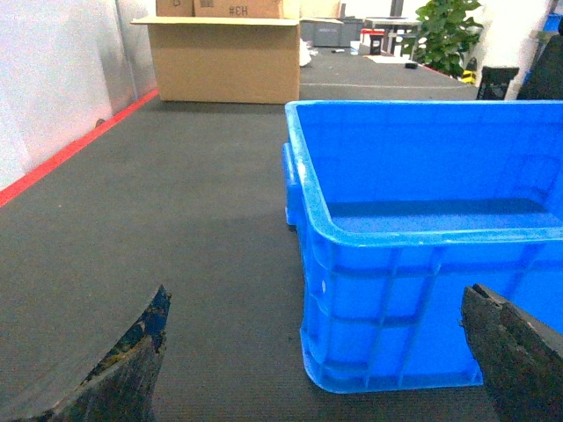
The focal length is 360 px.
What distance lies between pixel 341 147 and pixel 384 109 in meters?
0.077

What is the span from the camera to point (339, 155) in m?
0.517

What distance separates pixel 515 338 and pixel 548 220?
1.834 ft

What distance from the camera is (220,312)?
38.1 cm

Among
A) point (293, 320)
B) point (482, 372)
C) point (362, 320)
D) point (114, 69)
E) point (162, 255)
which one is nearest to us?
point (482, 372)

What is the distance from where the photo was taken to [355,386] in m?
0.297

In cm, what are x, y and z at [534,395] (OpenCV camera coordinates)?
(5.3, 3.8, 7.6)

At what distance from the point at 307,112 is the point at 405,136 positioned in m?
0.148

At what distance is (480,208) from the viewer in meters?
0.553

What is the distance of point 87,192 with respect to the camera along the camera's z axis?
0.619m

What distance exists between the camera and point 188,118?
0.986 m

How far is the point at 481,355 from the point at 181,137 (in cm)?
85.8

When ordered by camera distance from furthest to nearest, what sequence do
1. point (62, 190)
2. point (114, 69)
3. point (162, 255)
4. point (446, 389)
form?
point (114, 69) > point (62, 190) > point (162, 255) > point (446, 389)

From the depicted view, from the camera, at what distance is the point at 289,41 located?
1.023m

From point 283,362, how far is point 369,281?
0.146 m

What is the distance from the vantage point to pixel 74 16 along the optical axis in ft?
2.735

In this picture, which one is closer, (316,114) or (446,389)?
(446,389)

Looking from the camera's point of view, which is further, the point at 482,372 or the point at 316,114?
the point at 316,114

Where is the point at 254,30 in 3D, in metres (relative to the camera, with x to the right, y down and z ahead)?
(-0.096, -0.539, 1.007)

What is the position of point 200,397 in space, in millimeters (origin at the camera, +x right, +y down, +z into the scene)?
(-75, 153, 301)

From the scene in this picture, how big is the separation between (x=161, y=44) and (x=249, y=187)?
673 millimetres

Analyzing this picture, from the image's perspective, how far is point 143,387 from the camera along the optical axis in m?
0.081

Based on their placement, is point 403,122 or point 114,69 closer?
point 403,122
